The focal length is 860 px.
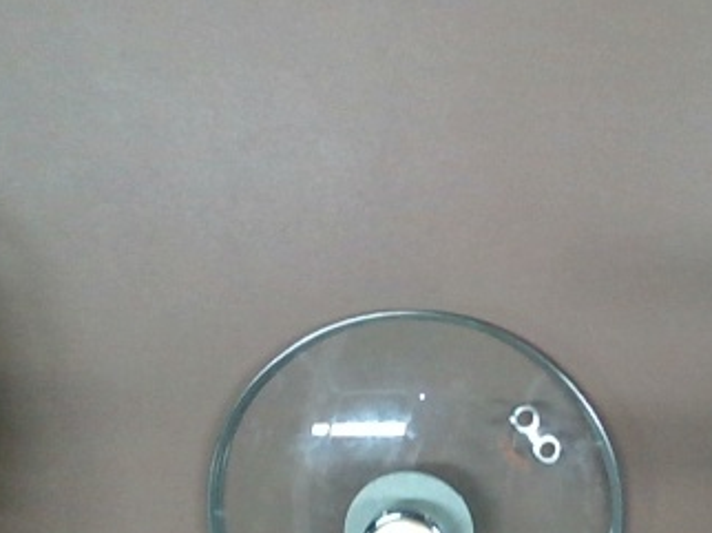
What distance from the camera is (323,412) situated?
49.0cm

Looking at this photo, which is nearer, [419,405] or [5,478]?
[419,405]

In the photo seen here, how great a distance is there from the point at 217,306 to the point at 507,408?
0.570ft

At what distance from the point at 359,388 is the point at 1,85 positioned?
0.851 feet

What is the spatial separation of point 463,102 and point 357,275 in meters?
0.110

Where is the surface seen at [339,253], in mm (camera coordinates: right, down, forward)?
(-8, -6, 483)

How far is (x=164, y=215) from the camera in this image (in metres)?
0.497

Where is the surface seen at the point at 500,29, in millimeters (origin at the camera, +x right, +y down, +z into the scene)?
(78, -124, 462)

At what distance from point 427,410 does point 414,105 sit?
0.168 metres

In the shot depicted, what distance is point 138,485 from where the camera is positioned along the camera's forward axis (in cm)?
51.1

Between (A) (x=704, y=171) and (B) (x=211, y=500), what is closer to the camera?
(A) (x=704, y=171)

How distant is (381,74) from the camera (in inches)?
18.64

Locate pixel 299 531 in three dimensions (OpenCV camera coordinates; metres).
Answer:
(-0.033, 0.156, 0.497)

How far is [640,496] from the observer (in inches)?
18.35

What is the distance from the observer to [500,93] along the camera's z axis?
46.4cm

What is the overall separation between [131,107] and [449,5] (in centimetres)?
18.2

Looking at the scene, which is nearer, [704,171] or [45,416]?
[704,171]

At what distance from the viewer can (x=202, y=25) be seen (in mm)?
486

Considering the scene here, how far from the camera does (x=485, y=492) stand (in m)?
0.478

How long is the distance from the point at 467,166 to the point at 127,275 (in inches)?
7.94

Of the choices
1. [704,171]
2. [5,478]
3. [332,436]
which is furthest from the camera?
[5,478]

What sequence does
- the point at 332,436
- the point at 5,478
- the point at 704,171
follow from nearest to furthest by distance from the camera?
the point at 704,171, the point at 332,436, the point at 5,478

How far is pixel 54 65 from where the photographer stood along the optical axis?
0.500 m
